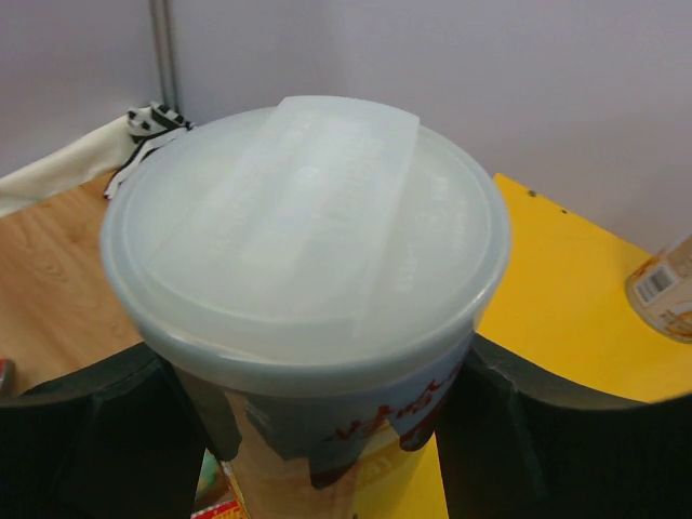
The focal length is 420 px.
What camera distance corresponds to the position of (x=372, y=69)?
53.8cm

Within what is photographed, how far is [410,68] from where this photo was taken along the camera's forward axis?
1.657ft

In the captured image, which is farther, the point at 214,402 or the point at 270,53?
the point at 270,53

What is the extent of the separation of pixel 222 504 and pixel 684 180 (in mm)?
550

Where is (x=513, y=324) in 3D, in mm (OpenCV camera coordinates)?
(115, 46, 283)

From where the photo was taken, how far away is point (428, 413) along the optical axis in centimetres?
7.6

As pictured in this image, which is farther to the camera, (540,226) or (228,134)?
(540,226)

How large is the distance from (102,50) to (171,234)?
81.2 centimetres

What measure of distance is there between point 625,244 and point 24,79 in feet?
2.69

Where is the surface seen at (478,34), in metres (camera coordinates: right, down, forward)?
(0.142, -0.233, 0.437)

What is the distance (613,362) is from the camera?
27.8 cm

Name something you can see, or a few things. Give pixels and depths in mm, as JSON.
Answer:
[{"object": "white-lidded can", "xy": [308, 254], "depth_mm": 59}]

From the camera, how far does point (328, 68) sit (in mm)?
582

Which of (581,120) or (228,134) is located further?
(581,120)

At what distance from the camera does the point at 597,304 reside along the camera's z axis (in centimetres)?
30.9

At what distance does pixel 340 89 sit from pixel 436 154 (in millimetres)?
555

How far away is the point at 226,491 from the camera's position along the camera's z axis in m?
0.48

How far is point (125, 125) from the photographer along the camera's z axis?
77.2 centimetres
